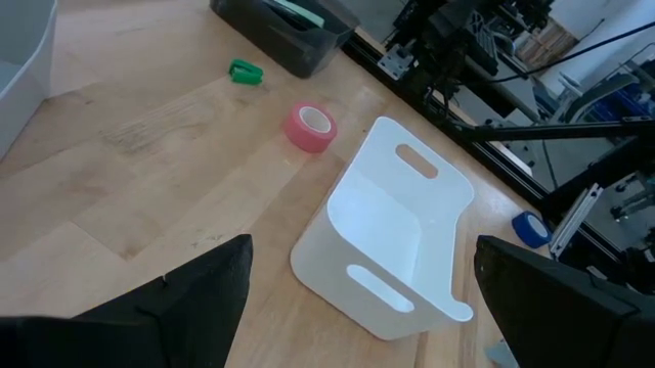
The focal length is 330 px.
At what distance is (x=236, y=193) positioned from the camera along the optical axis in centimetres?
30.1

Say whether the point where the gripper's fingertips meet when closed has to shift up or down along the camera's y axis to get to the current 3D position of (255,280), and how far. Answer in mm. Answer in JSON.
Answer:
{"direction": "down", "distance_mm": 54}

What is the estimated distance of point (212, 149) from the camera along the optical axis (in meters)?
0.32

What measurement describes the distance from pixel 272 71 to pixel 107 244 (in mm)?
317

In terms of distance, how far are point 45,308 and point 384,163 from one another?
0.32 meters

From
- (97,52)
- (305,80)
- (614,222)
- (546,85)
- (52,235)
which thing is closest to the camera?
(52,235)

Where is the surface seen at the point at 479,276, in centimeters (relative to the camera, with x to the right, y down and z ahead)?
(4.6, 2.8, 10.2)

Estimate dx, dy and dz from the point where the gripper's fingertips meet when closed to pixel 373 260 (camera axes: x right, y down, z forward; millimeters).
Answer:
(19, 30, 114)

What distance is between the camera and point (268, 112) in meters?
0.40

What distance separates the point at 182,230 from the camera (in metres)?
0.25

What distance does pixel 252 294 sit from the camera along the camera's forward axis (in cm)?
25.1

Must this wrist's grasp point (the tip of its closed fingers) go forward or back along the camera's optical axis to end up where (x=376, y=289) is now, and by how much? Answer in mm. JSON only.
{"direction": "forward", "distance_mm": 139}

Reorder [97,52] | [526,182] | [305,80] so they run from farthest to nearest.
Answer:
1. [526,182]
2. [305,80]
3. [97,52]

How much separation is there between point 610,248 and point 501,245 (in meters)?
0.80

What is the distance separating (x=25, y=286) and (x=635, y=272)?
36.67 inches

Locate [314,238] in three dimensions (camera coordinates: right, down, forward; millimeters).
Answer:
(-11, 38, 246)

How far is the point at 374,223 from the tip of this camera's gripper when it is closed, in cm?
26.5

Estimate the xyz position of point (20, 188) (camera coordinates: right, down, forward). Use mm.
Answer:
(-202, 1, 214)

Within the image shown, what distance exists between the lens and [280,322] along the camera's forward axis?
0.25 meters

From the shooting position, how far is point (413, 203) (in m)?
0.41

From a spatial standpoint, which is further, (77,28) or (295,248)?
(77,28)

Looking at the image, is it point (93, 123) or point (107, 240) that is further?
point (93, 123)

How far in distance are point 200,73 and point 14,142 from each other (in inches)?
7.49

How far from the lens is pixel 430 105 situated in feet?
2.08

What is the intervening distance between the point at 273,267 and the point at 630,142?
626mm

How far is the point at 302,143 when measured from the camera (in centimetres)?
38.4

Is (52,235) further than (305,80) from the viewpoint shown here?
No
